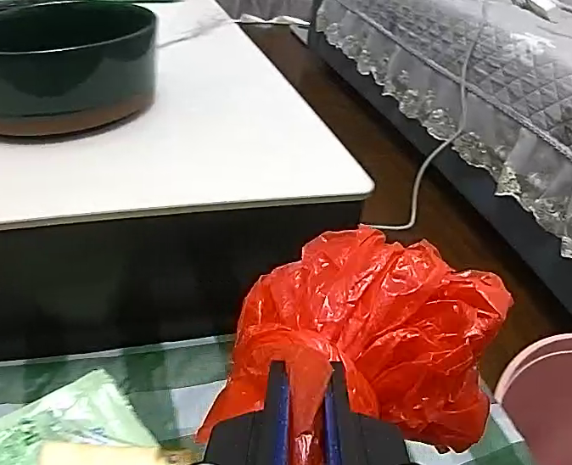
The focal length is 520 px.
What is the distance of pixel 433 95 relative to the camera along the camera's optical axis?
1055 mm

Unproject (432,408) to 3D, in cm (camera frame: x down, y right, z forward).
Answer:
(5.0, 4.2, 14.0)

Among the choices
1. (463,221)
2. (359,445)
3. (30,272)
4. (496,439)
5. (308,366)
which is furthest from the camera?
(463,221)

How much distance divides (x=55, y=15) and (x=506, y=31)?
0.773m

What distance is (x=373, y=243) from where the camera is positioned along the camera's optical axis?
167mm

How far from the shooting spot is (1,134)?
0.927ft

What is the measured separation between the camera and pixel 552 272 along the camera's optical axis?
0.793 metres

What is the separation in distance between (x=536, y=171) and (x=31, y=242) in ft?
2.564

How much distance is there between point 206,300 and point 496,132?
0.751m

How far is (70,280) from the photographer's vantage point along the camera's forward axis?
0.841ft

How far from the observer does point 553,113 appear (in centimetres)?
74.3

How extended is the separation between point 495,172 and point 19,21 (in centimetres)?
81.4

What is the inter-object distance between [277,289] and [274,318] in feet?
0.034

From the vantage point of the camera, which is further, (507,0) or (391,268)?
(507,0)

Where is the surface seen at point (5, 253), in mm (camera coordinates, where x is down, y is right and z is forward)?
(10, -140, 234)

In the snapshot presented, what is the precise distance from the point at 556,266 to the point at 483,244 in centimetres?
20.6

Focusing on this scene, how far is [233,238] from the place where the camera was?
27.6 centimetres

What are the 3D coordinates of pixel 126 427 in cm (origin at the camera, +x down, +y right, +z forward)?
(10.3, -8.6, 25.7)

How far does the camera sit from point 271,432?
0.088 m

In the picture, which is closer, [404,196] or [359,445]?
[359,445]

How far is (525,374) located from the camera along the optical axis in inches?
15.35

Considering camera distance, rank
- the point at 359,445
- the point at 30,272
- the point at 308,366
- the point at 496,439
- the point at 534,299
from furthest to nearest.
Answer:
1. the point at 534,299
2. the point at 496,439
3. the point at 30,272
4. the point at 308,366
5. the point at 359,445

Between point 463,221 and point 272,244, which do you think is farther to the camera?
point 463,221
